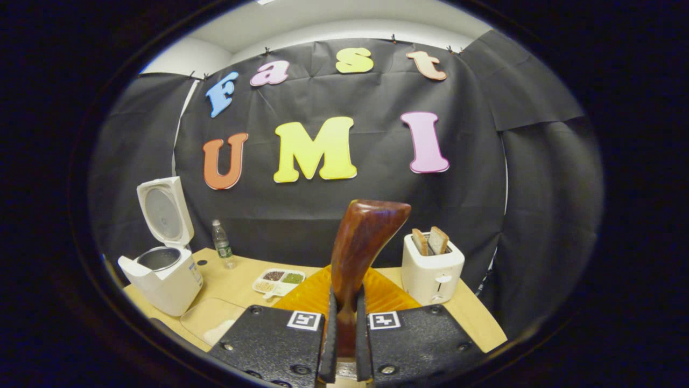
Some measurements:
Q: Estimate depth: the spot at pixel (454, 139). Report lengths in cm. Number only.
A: 60.8
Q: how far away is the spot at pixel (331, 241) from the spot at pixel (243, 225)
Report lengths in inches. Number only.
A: 17.5
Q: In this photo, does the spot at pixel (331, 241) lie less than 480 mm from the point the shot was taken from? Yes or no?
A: No.
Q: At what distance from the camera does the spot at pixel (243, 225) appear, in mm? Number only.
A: 728
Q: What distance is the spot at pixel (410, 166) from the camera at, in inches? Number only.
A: 25.1
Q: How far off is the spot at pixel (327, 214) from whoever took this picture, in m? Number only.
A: 0.691
